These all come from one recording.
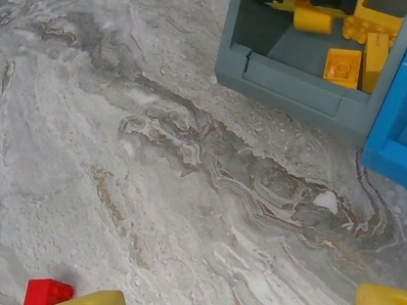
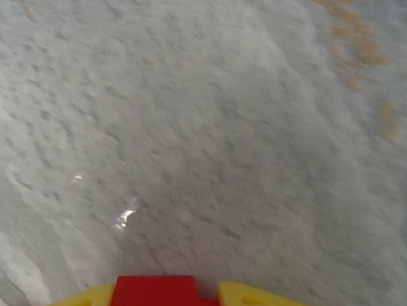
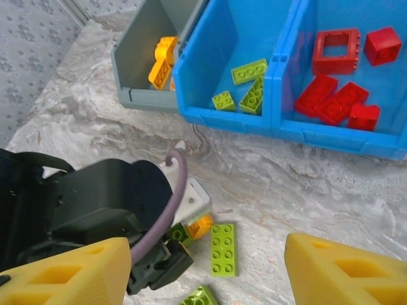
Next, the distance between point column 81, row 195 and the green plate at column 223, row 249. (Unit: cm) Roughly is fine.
22
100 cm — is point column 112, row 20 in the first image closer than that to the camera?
Yes
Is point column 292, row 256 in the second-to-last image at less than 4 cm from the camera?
No
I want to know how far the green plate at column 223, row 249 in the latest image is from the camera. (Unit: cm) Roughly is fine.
32
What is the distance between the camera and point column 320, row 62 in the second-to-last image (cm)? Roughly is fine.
9
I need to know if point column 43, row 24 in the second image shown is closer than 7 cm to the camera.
No
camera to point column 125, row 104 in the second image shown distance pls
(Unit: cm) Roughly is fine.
10
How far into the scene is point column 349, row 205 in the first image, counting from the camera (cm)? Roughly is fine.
31
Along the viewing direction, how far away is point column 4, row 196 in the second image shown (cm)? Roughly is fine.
10
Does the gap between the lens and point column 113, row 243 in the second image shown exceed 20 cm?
No
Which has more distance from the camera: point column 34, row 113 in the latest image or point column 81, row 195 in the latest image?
point column 34, row 113 in the latest image
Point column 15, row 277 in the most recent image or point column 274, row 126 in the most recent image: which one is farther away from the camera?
point column 274, row 126 in the most recent image
